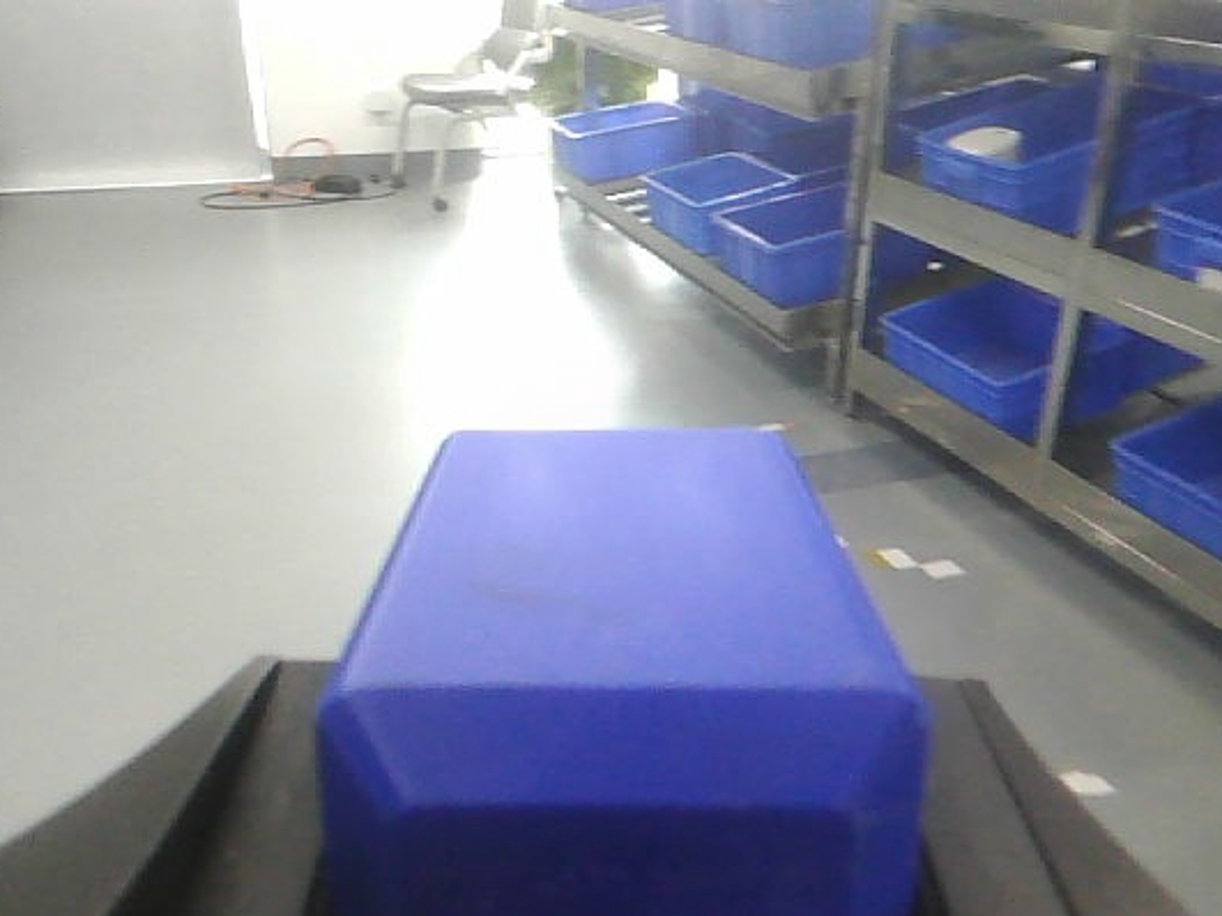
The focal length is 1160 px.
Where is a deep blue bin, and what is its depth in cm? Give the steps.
Pixel: (622, 719)
Endpoints: (321, 767), (921, 767)
Size in the image = 921 - 321 = 600 px
Physical size ≈ 4.1 cm
Distance from the camera = focal length · physical size / size in the image = 1160 · 4.1 / 600 = 7.9 cm
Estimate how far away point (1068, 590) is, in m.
2.036
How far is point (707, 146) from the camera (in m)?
3.908
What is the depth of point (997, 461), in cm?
219.3
